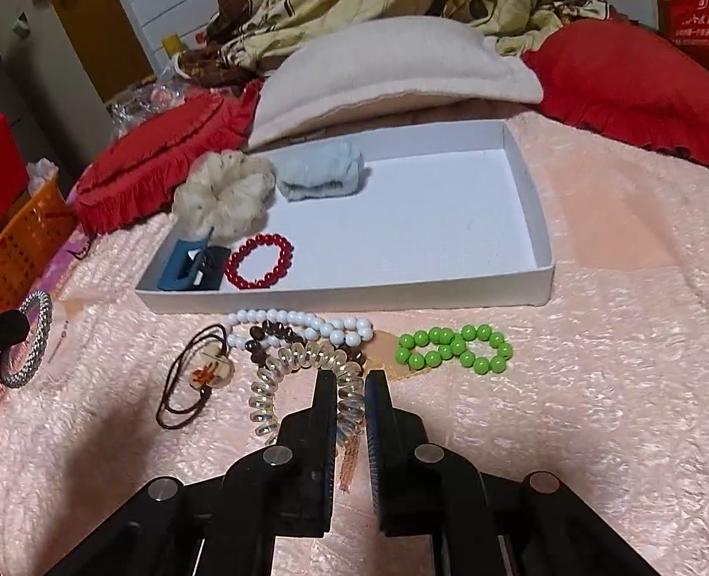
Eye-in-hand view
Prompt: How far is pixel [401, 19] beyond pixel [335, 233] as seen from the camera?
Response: approximately 13.7 centimetres

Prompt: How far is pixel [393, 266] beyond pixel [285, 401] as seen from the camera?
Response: approximately 6.0 centimetres

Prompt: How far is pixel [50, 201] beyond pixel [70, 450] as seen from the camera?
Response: approximately 27.8 centimetres

